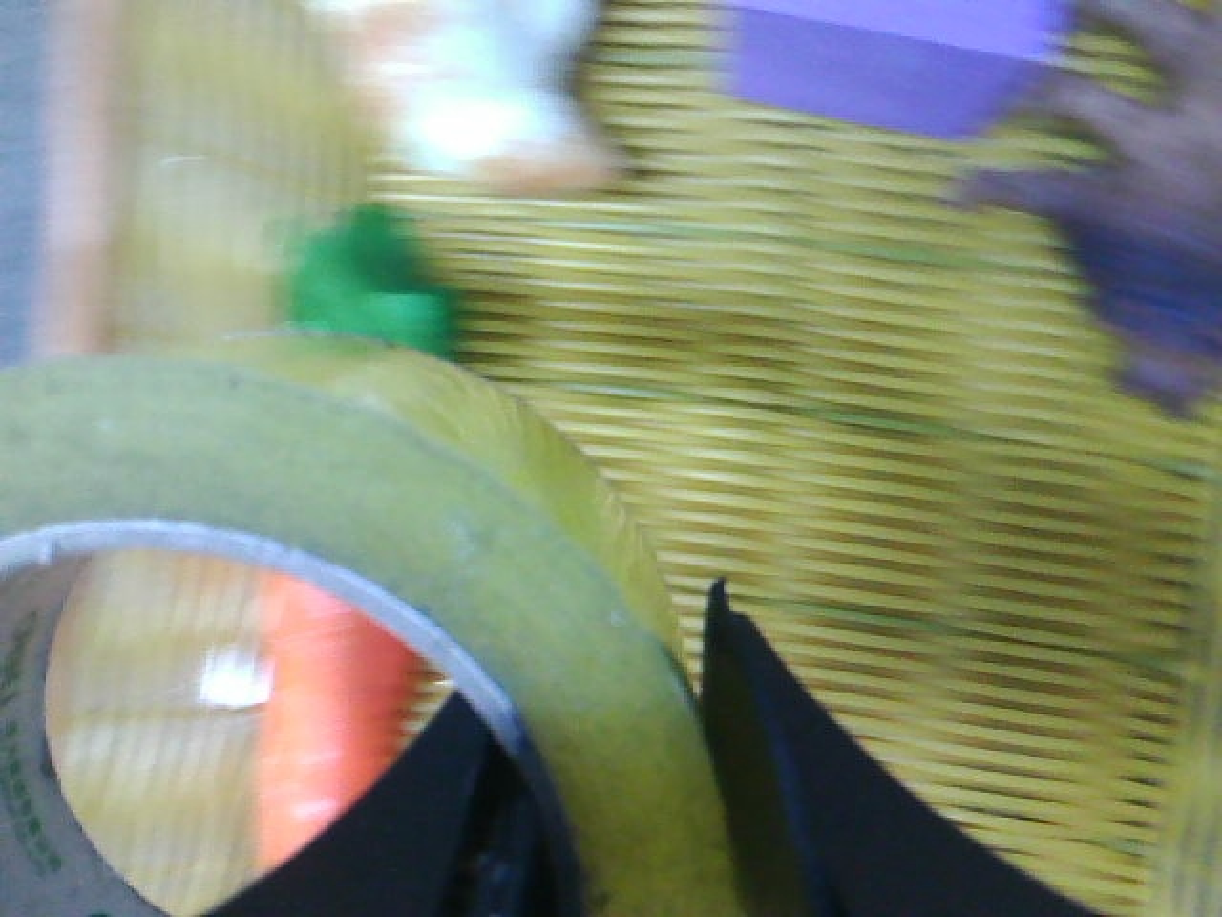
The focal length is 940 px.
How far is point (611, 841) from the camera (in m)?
0.086
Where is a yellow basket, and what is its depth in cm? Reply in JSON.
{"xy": [837, 381], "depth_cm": 24.2}
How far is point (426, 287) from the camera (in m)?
0.229
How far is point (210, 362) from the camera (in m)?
0.084
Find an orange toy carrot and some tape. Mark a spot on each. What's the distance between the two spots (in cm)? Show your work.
Orange toy carrot: pixel (346, 679), depth ≈ 22.0 cm
Tape: pixel (354, 467), depth ≈ 8.2 cm
Difference in the image plane ≈ 6.6 cm
Depth difference = 22.0 - 8.2 = 13.8 cm
Total distance = sqrt(difference in the image plane^2 + depth difference^2) = sqrt(6.6^2 + 13.8^2) = 15.3 cm
